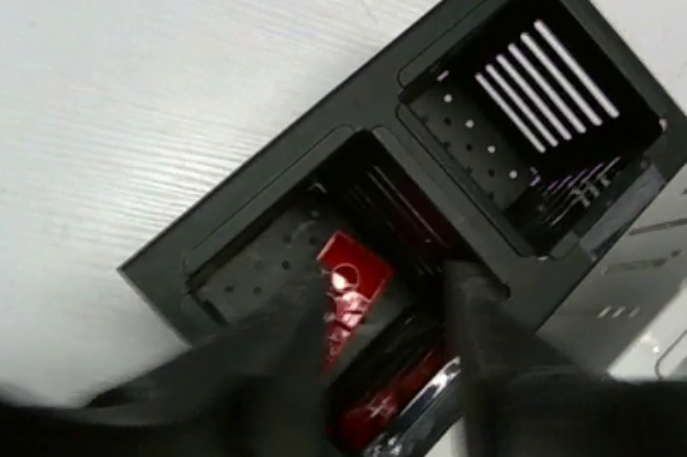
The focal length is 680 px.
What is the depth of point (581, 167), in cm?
30.4
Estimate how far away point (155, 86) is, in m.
0.333
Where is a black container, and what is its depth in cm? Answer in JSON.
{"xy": [504, 141], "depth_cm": 35.3}
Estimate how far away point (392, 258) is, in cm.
31.4
